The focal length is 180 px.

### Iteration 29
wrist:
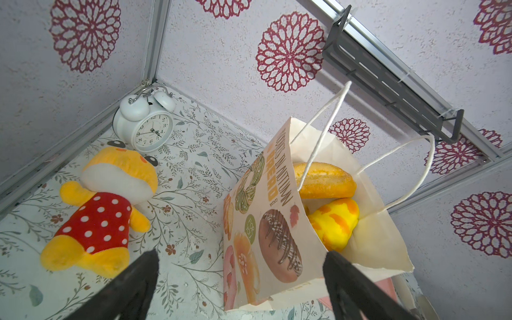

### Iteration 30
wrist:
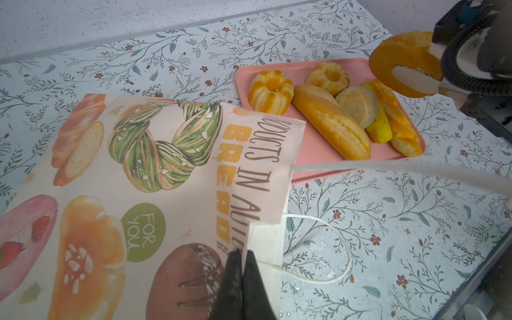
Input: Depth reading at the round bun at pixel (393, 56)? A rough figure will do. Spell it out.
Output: twenty-nine centimetres
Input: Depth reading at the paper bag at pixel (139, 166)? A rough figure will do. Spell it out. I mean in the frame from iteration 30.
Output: fourteen centimetres
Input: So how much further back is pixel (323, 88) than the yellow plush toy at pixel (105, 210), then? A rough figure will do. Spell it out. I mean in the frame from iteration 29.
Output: thirty-four centimetres
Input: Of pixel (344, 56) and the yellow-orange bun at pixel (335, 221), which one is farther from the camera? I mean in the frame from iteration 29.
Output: pixel (344, 56)
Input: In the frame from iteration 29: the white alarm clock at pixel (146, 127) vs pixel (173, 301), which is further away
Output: the white alarm clock at pixel (146, 127)
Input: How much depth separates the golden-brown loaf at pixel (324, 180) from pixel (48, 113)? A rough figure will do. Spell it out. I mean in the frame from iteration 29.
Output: six centimetres
